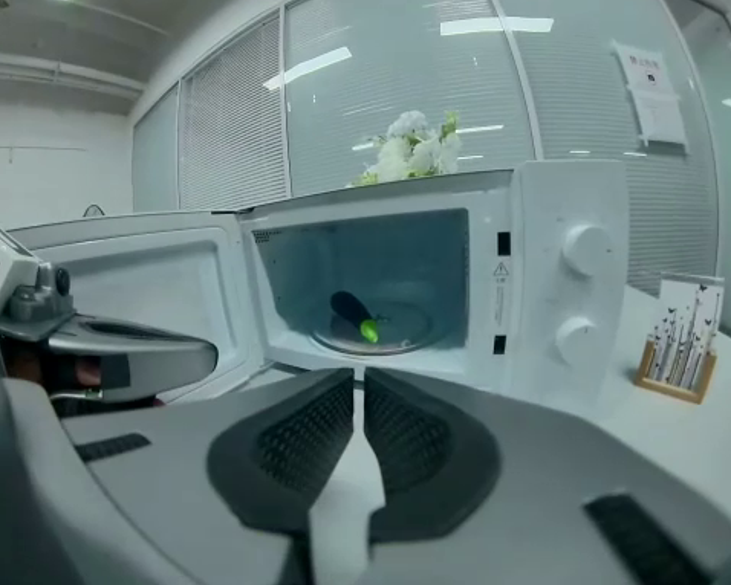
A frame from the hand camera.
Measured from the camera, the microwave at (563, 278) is 15.5 cm away.
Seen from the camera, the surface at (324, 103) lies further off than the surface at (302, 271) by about 37.3 cm.
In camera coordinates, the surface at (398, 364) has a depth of 27.8 cm.
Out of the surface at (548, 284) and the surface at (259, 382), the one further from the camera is the surface at (259, 382).
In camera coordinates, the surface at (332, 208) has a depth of 24.2 cm.
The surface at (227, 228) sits 26.5 cm from the camera.
